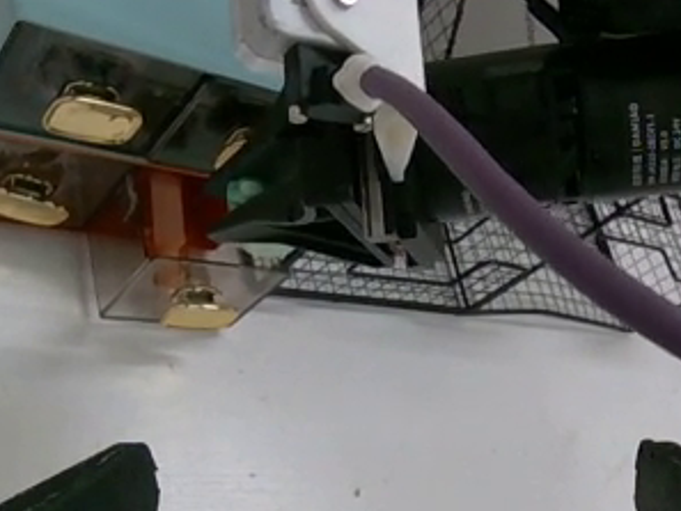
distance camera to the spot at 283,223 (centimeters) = 34
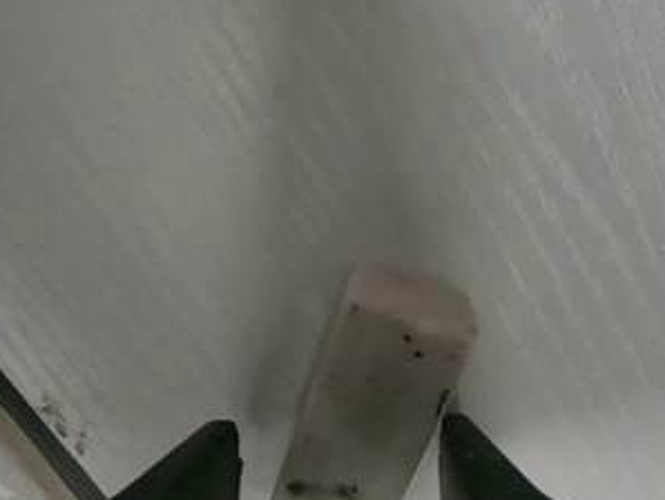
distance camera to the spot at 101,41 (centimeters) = 12
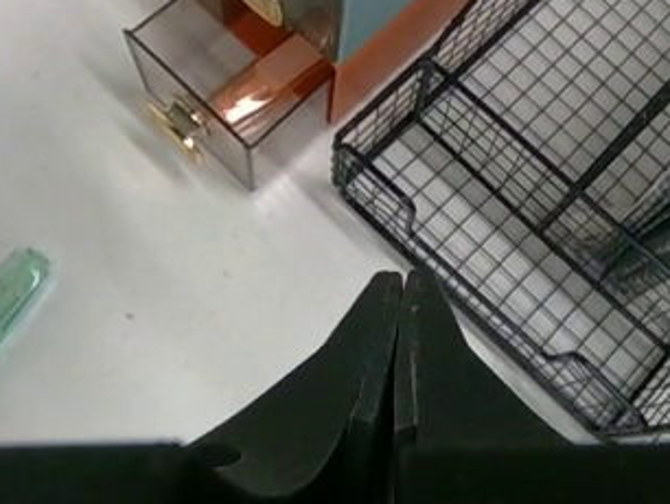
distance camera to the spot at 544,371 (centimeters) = 43
